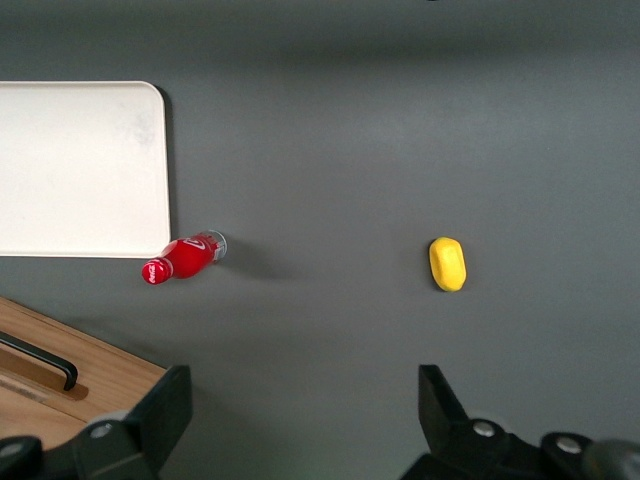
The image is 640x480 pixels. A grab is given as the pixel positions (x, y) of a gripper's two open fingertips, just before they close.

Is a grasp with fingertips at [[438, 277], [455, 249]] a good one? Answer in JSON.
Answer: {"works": false, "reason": "too_narrow"}

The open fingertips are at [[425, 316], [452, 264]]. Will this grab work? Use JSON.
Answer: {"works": false, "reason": "finger_hits_object"}

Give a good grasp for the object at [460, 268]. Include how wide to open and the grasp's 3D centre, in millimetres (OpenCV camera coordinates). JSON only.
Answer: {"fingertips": [[424, 266], [466, 259]], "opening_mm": 64, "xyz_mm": [180, 33, 575]}

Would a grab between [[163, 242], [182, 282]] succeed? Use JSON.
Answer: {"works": true}

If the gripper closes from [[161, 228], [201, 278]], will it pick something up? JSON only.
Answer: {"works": false, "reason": "slips"}

